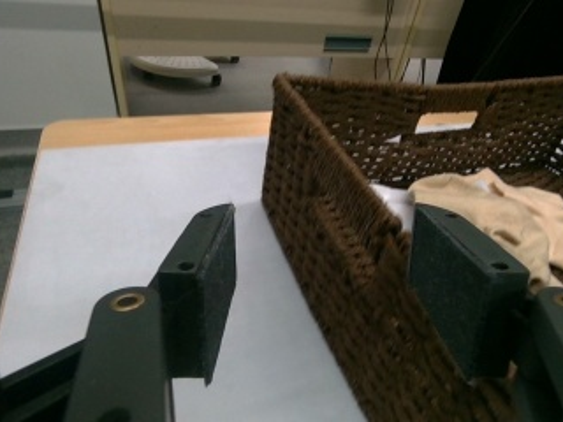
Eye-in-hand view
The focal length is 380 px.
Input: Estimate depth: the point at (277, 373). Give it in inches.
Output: 9.6 inches
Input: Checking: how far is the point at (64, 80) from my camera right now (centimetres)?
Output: 131.5 centimetres
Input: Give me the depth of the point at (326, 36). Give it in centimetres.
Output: 153.4 centimetres
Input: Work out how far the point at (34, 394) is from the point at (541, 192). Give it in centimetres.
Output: 46.6 centimetres
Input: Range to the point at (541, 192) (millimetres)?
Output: 400 millimetres
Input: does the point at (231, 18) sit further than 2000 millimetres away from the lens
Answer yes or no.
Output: no
